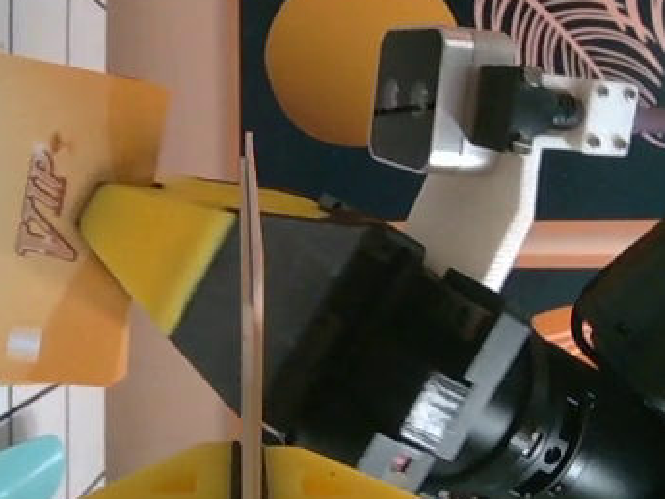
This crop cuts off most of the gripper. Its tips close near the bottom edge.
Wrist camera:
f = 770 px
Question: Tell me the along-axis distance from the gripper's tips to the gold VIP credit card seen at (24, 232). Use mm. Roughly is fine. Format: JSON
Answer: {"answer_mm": 105}

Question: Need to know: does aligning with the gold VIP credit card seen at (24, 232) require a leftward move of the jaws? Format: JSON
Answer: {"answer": true}

